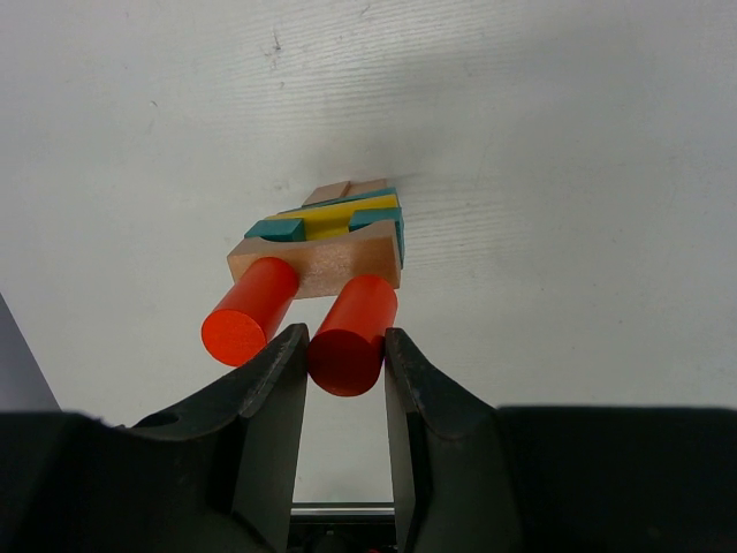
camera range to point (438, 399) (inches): 3
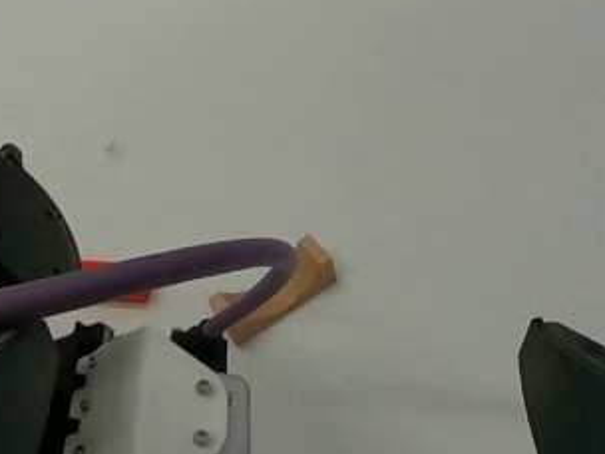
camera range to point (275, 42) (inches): 25
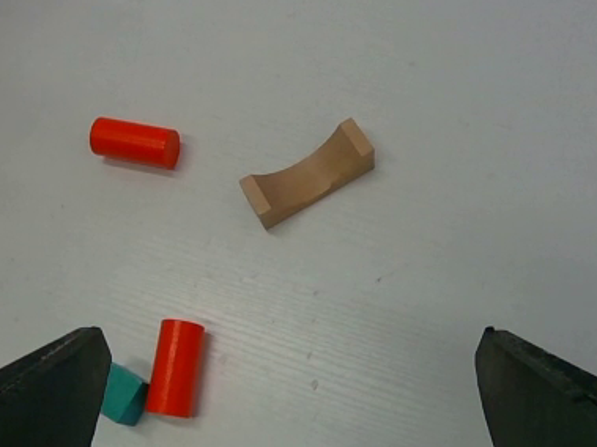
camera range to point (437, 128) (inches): 15
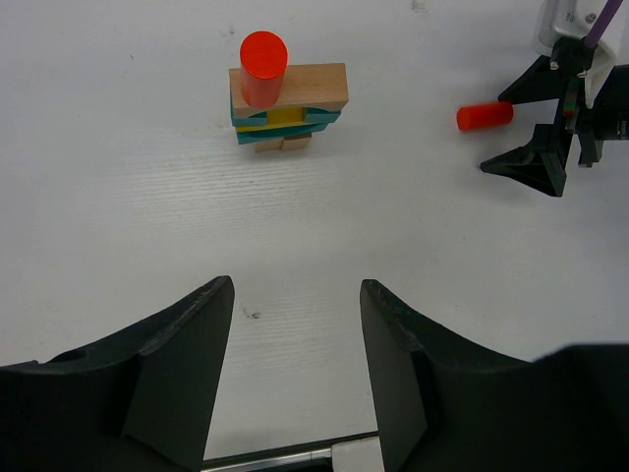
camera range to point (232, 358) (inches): 15
